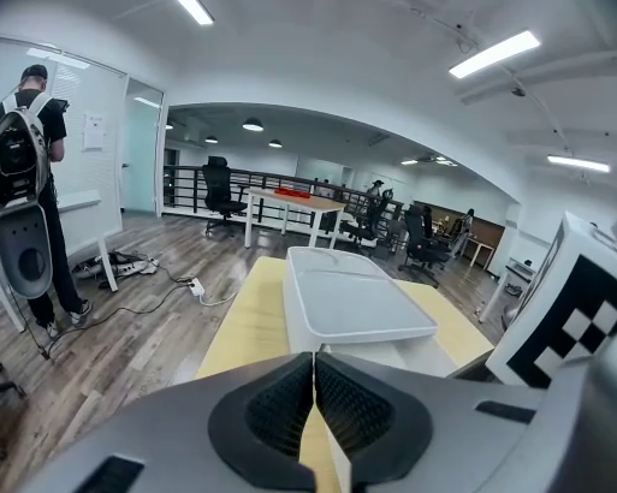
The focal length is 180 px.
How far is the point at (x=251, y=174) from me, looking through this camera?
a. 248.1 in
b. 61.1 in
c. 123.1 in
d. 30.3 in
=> c. 123.1 in
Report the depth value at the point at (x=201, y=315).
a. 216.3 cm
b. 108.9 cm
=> b. 108.9 cm
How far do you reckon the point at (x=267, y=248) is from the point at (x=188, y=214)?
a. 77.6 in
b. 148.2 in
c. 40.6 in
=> a. 77.6 in
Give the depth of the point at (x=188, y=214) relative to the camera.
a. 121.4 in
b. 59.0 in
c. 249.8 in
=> a. 121.4 in
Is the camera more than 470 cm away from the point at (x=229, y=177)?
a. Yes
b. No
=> b. No
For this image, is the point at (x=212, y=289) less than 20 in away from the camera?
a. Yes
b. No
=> b. No
